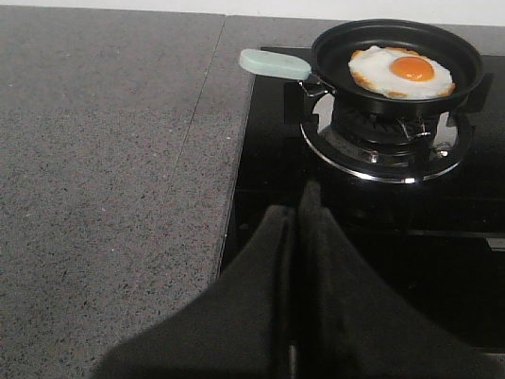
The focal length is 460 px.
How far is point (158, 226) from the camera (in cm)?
39.3
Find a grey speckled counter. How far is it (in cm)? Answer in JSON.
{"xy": [105, 164], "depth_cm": 44.9}
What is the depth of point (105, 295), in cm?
34.3
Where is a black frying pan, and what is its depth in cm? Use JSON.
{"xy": [334, 53], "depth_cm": 48.6}
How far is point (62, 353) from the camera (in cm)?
30.9
